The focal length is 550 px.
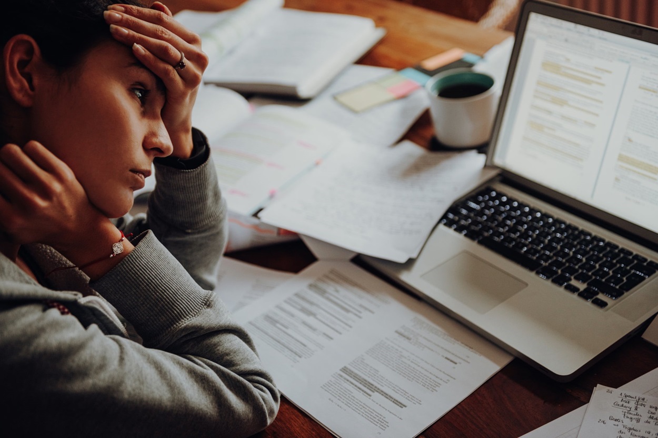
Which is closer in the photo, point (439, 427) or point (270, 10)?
point (439, 427)

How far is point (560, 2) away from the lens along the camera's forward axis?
213 centimetres

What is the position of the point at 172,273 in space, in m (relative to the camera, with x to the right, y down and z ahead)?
(-0.18, 0.06, 0.62)

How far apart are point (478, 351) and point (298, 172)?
0.47 metres

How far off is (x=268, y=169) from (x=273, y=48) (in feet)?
1.59

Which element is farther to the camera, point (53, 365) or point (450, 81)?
point (450, 81)

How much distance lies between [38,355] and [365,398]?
0.36m

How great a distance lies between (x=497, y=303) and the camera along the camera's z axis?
728mm

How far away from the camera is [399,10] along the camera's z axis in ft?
5.25

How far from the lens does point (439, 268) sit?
0.79 m

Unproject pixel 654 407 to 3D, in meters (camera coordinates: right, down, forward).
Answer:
(0.35, 0.20, 0.59)

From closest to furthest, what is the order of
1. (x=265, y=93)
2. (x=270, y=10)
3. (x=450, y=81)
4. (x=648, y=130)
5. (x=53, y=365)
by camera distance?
(x=53, y=365), (x=648, y=130), (x=450, y=81), (x=265, y=93), (x=270, y=10)

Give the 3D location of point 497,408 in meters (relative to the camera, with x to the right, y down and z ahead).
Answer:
(0.19, 0.22, 0.63)

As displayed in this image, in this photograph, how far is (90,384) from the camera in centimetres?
47

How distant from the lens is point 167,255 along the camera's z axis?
636 millimetres

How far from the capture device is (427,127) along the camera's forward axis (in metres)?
1.15

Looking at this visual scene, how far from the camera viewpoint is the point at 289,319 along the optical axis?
77cm

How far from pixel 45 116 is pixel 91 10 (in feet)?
0.37

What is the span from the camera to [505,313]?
0.71 metres

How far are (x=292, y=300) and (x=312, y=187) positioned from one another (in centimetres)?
25

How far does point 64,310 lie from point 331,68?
3.08 ft

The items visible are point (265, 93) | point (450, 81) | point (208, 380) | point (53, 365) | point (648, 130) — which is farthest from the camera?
point (265, 93)

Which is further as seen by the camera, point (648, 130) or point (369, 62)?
point (369, 62)
